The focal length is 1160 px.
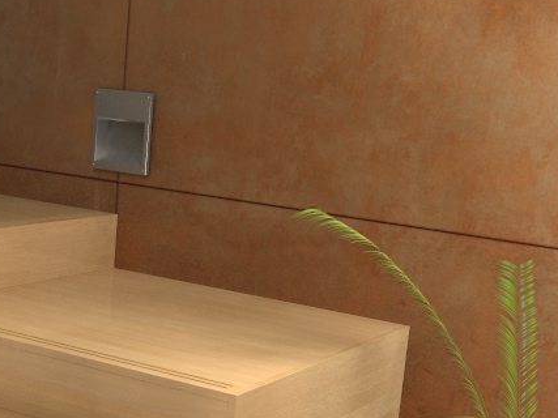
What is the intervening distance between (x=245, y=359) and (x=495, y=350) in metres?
0.82

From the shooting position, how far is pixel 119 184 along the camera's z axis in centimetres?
380

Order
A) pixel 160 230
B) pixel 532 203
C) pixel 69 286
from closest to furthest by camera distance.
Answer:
1. pixel 532 203
2. pixel 69 286
3. pixel 160 230

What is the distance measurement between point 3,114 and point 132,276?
788 mm

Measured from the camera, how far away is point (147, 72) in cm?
372

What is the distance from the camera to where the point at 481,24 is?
3210 mm

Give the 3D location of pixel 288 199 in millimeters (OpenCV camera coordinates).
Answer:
(26, -28, 3514)

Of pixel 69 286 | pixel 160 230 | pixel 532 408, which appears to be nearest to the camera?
pixel 532 408

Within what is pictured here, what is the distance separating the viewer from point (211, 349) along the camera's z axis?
2.85m

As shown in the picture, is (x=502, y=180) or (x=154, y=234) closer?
(x=502, y=180)

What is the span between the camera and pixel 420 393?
3.35 meters

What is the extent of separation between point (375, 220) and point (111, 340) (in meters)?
0.92

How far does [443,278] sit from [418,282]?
75 millimetres

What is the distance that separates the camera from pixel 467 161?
10.7 ft

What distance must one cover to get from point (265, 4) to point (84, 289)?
100cm

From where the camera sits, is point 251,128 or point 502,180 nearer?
point 502,180

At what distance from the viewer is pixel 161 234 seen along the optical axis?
147 inches

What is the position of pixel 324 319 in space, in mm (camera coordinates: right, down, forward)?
(131, 318, 3337)

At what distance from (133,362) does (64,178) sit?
138cm

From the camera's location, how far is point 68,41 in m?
3.86

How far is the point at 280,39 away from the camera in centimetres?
349

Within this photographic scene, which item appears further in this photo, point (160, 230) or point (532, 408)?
point (160, 230)

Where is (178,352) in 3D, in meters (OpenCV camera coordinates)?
(-0.24, 0.35, 2.80)
